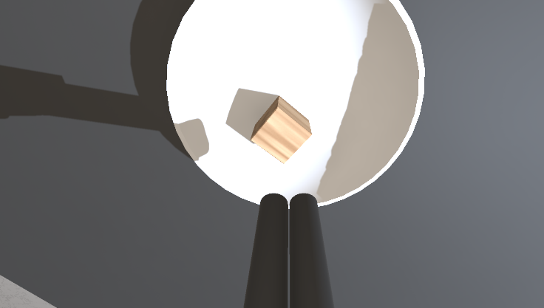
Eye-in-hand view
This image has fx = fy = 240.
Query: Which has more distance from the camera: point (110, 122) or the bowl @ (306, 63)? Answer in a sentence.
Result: Between the bowl @ (306, 63) and point (110, 122), the object deeper in the scene is point (110, 122).
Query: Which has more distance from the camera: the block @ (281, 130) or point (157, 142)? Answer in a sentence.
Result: Between point (157, 142) and the block @ (281, 130), the object deeper in the scene is point (157, 142).
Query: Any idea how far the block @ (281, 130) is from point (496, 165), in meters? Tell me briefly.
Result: Straight-line distance, the block @ (281, 130) to point (496, 165): 0.191 meters.
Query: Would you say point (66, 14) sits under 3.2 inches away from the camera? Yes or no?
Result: No
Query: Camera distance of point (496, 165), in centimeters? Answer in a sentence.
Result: Relative to the camera, point (496, 165) sits at a depth of 19.5 centimeters.
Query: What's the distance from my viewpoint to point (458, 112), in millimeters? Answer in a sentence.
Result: In this image, the depth of point (458, 112) is roughly 177 millimeters.
